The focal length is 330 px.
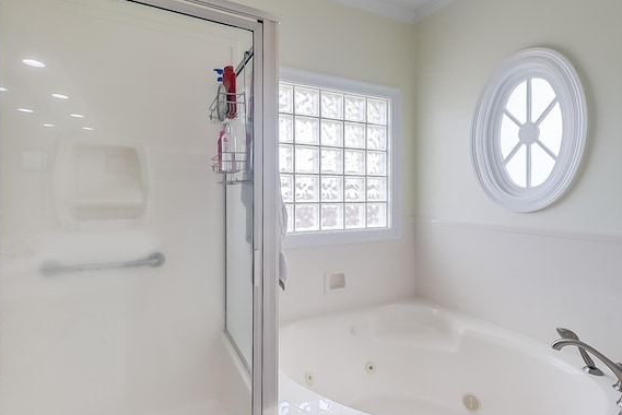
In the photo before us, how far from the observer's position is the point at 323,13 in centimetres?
208

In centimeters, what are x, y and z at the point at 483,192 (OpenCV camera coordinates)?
(103, -9, 199)

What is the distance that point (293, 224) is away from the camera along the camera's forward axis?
6.76 ft

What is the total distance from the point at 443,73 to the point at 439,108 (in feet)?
0.74

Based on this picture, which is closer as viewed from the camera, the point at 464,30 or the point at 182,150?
the point at 182,150

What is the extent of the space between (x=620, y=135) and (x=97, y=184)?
7.69 ft

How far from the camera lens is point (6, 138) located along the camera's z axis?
50.3 inches

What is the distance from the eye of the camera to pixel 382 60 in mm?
2291

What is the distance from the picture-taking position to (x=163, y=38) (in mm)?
1552

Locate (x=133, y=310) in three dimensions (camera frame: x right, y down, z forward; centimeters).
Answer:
(-86, 50, 161)

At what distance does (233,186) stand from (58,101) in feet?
2.79

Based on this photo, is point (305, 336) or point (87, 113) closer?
point (87, 113)

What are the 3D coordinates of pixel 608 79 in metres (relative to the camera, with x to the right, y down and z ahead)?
(1.30, -0.56, 1.48)

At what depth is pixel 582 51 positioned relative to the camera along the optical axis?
1.56 meters

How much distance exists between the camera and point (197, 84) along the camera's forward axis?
1.75 meters

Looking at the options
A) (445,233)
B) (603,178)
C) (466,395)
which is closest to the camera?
(603,178)

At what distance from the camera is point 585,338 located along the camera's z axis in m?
1.56

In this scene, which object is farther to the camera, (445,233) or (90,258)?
(445,233)

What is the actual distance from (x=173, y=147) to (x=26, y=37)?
2.28ft

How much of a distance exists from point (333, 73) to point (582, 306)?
181 centimetres

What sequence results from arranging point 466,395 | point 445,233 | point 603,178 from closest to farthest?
point 603,178, point 466,395, point 445,233

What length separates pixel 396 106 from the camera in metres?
2.36

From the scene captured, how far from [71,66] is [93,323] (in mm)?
1175
